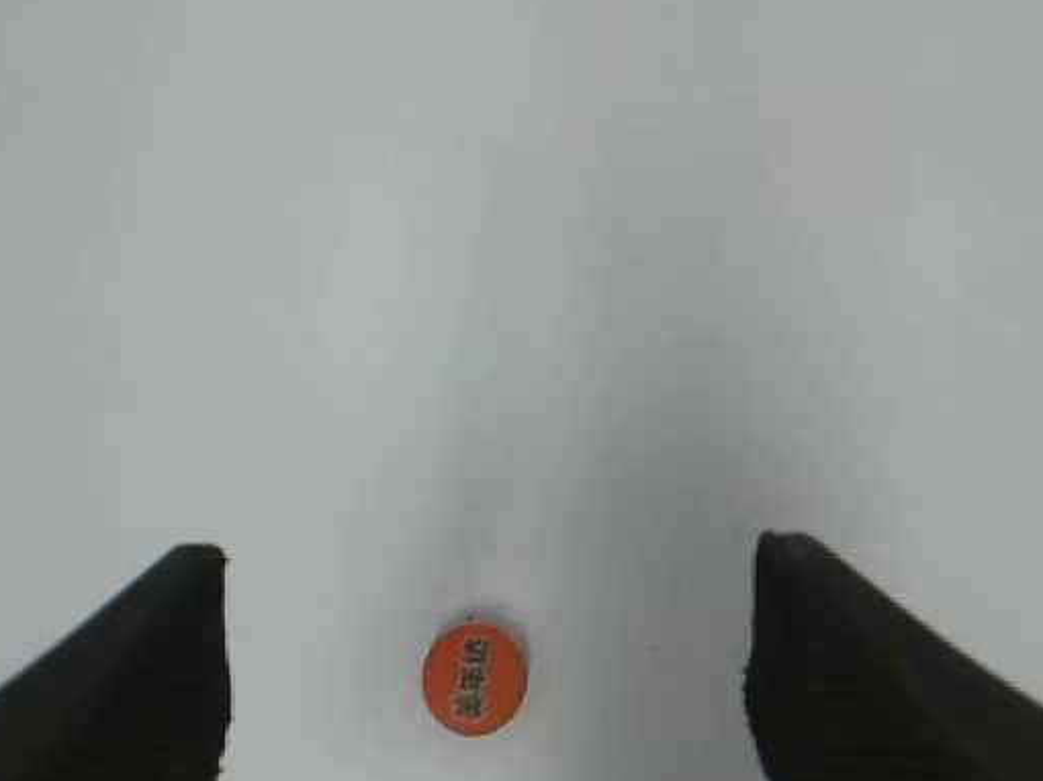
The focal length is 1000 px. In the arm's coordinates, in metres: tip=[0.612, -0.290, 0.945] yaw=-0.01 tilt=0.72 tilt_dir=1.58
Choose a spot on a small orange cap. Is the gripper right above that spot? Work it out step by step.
Small orange cap: pixel (477, 671)
Spot straight below the gripper: (492, 667)
Error right in the image ≈ -0.005 m
Error up in the image ≈ 0.000 m
Image right, in the arm's axes = (cos(yaw), sin(yaw)) = (cos(-0.01), sin(-0.01)) = (1.000, -0.010)
Image up, in the arm's axes = (-sin(yaw), cos(yaw)) = (0.010, 1.000)
Move = error right × image right + error up × image up = -0.005 × (1.000, -0.010) + 0.000 × (0.010, 1.000) = (-0.005, 0.000) m
Goal = tip + move = (0.612, -0.290) + (-0.005, 0.000) = (0.607, -0.290) m
Length of the move = √((-0.005)² + 0.000²) = 0.005 m
Lined up (within 0.02 m)? 0.005 < 0.02, so yes
